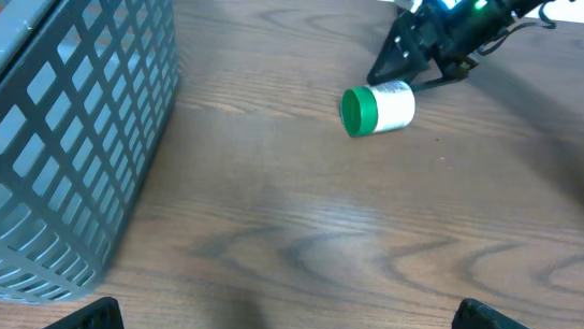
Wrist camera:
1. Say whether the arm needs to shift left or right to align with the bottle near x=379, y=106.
Should be right.
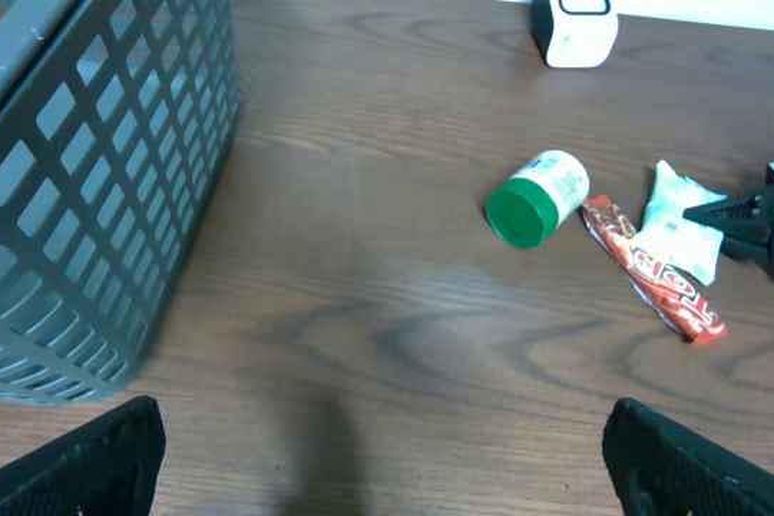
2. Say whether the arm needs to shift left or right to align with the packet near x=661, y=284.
Should be right.
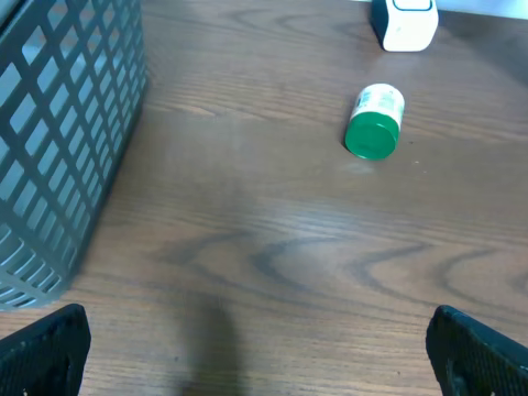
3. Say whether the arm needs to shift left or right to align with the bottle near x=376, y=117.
Should be right.
